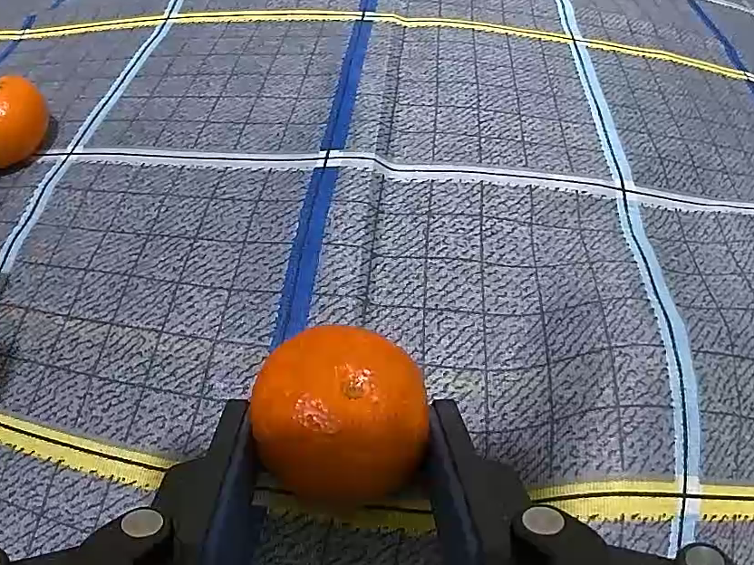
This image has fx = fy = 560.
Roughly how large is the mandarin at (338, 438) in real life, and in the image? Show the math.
Real span: about 3.7 cm
Endpoints: (338, 324), (338, 506)
Span in pixels = 506 - 324 = 182 px
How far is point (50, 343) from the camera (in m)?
0.147
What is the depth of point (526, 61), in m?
0.224
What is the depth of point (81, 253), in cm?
16.7
